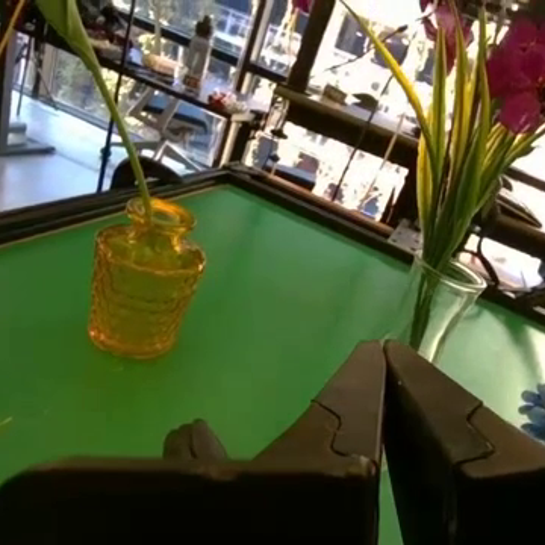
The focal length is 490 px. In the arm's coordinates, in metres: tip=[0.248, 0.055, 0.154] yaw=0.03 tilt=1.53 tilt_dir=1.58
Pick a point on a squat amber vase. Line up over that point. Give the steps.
Squat amber vase: at (147, 283)
Going straight down, the gripper lands: below the image
Offset right in the image: about -0.097 m
Offset up in the image: about 0.198 m
Image right, in the arm's axes = (cos(yaw), sin(yaw)) = (cos(0.03), sin(0.03)) = (1.000, 0.030)
Image up, in the arm's axes = (-sin(yaw), cos(yaw)) = (-0.030, 1.000)
Move = offset right * image right + offset up * image up = -0.097 * (1.000, 0.030) + 0.198 * (-0.030, 1.000) = (-0.103, 0.195) m
New position = tip + move = (0.248, 0.055) + (-0.103, 0.195) = (0.145, 0.250) m
Distance to move = sqrt((-0.103)^2 + 0.195^2) = 0.221 m
Lined up before the move (within 0.02 m)? 0.221 >= 0.02, so no
